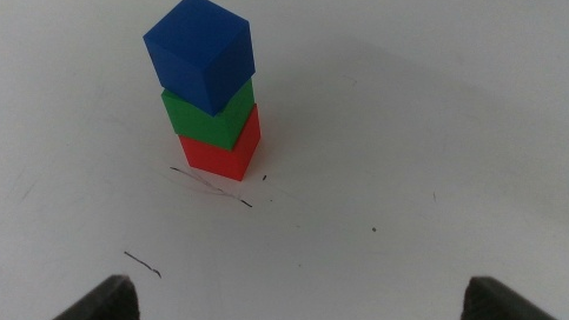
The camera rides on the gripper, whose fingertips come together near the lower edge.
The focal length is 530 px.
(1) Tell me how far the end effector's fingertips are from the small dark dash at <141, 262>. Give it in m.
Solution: 0.335 m.
